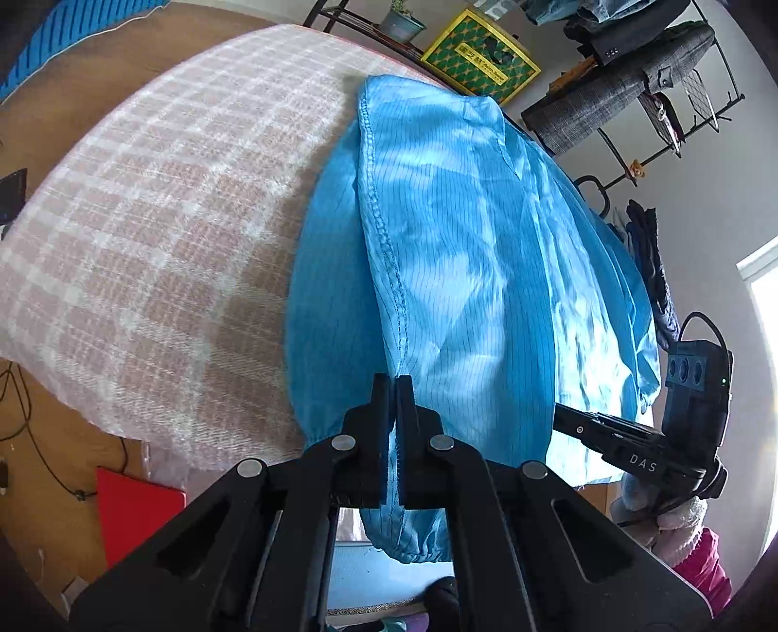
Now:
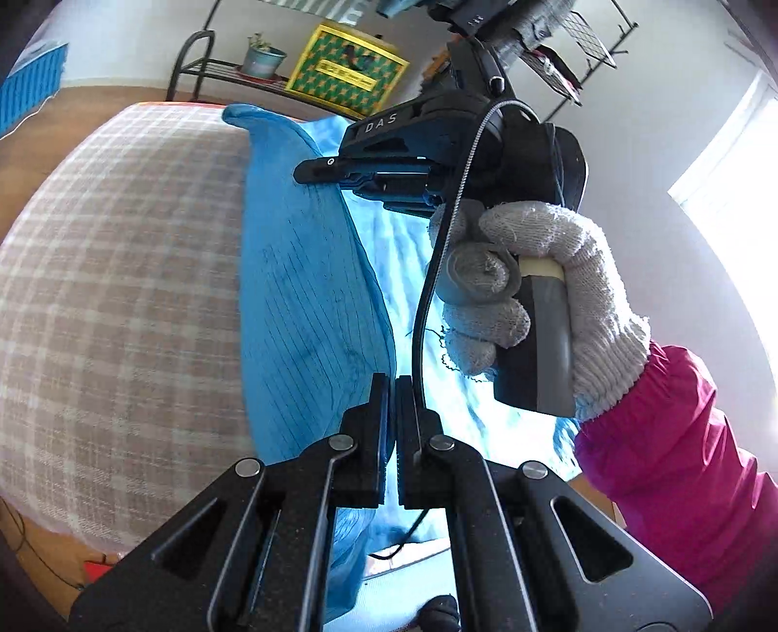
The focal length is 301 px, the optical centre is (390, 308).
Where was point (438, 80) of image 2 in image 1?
[565, 96]
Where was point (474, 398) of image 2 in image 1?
[586, 380]
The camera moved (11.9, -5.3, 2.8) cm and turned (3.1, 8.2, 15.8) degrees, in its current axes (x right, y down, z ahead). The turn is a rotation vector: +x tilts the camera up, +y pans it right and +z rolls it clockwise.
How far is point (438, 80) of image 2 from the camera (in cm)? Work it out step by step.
Same point in image 1: (565, 96)
Lens distortion: too large to triangulate
Estimated depth ≈ 79.3 cm
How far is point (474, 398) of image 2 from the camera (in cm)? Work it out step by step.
Same point in image 1: (586, 380)
Lens distortion: too large to triangulate
Estimated depth ≈ 29.6 cm
